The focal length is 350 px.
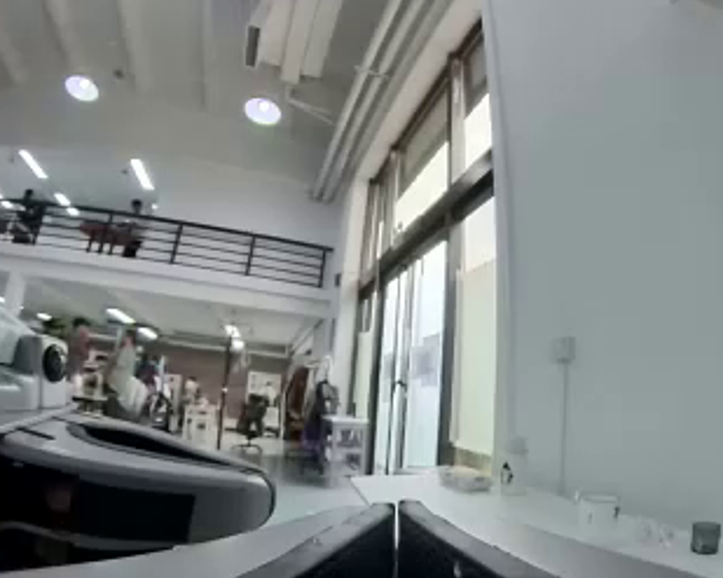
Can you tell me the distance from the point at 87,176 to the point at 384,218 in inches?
185.49

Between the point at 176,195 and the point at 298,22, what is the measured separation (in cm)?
315.9

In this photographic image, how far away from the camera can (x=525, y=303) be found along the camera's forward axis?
1.34 m

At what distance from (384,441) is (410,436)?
562 mm

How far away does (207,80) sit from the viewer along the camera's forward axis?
4418 mm

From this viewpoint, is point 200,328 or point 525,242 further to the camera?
point 200,328

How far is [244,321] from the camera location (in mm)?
5552

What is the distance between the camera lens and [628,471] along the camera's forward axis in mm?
744

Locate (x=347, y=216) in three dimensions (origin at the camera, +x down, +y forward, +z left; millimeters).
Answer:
(-1064, 5190, 209)

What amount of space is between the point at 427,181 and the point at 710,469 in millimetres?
3219

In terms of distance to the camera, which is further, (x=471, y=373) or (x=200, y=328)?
(x=200, y=328)

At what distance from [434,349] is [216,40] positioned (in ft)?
14.58

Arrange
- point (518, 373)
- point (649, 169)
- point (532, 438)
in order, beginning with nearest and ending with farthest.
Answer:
point (649, 169) < point (532, 438) < point (518, 373)

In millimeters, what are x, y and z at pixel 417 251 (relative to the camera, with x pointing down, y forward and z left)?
(-349, 3227, -512)

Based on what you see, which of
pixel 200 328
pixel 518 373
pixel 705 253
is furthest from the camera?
pixel 200 328

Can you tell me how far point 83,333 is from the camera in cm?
429.4

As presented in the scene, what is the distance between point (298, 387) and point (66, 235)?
4.57m

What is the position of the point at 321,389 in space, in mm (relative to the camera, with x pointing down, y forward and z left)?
(1236, 4251, 503)

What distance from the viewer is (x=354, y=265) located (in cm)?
498.1

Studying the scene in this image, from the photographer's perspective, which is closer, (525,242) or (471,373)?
(525,242)

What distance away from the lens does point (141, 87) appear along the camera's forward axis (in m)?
4.64

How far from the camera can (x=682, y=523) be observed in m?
0.55

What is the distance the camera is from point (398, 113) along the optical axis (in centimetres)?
399.9
